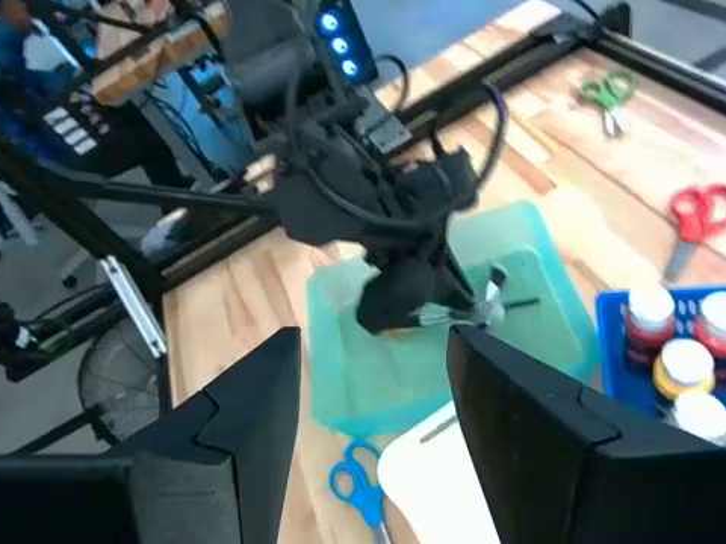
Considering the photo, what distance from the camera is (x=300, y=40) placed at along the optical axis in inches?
13.30

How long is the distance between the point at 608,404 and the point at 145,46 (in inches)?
68.42

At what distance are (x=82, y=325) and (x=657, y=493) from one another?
0.843 metres

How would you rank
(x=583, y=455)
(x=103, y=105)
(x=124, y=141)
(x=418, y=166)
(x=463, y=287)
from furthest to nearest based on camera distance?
(x=124, y=141) > (x=103, y=105) > (x=463, y=287) > (x=418, y=166) > (x=583, y=455)

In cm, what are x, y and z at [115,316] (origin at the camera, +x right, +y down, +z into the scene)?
(-37.9, 6.8, 73.5)

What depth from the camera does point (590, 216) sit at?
546 mm

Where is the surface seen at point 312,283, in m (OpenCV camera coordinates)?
(-0.062, 0.013, 0.594)

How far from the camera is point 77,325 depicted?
75.6cm

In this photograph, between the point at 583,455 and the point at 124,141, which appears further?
the point at 124,141

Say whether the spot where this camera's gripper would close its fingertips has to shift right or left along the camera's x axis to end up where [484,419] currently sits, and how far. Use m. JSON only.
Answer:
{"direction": "right", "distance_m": 0.018}

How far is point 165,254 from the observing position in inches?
30.18

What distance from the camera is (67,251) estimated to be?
2.642m

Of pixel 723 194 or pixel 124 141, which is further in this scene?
pixel 124 141

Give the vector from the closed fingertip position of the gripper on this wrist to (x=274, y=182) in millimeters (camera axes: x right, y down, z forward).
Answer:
(-60, -74, 196)

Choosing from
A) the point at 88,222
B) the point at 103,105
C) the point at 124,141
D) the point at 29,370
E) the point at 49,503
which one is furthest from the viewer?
the point at 124,141

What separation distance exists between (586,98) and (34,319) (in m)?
0.898

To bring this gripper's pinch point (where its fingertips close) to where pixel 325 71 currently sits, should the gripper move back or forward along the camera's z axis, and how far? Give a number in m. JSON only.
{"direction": "forward", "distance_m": 0.231}

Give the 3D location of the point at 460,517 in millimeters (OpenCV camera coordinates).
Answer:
(72, 183, 370)

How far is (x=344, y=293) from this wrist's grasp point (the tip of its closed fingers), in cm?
49.8

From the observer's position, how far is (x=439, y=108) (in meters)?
0.736

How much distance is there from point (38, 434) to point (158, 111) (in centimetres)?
135.2

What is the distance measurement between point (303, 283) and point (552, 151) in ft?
1.167

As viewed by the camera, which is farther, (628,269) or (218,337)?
(218,337)

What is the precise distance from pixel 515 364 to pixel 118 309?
0.766m

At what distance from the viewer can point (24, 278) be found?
2.656 m

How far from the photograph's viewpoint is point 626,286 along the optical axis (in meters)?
0.485

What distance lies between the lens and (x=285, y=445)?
0.287 feet
